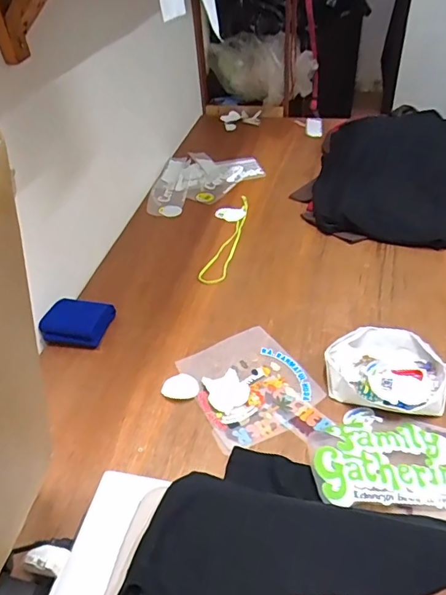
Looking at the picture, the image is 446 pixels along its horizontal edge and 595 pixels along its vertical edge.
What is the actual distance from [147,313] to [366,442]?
48.8 cm

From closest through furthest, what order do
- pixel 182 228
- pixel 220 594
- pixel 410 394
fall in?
pixel 220 594, pixel 410 394, pixel 182 228

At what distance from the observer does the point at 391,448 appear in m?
0.70

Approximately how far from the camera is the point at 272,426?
2.492 ft

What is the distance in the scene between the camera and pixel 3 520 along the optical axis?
47.7 centimetres

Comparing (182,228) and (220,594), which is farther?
(182,228)

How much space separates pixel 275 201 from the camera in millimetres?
1254

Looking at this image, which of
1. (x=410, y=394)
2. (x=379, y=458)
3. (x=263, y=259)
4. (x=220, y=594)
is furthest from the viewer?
(x=263, y=259)

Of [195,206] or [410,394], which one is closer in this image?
[410,394]

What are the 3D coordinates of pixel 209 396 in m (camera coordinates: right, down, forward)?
(-0.024, 0.169, 0.803)

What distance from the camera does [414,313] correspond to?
928mm

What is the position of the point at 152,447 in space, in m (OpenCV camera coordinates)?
(-0.111, 0.236, 0.742)

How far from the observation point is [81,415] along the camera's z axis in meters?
0.79

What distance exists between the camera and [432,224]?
1100mm

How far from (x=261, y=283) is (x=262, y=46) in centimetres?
96.8

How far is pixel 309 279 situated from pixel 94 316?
0.46 meters

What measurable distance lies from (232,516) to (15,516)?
239 mm

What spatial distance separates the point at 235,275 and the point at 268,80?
34.84 inches

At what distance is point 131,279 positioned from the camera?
1.04 meters

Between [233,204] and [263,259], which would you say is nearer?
[263,259]

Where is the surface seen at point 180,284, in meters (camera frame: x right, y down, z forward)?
(-0.093, -0.027, 1.025)

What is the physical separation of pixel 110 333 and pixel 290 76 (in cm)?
111.1

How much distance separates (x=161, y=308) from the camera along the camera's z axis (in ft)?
3.22
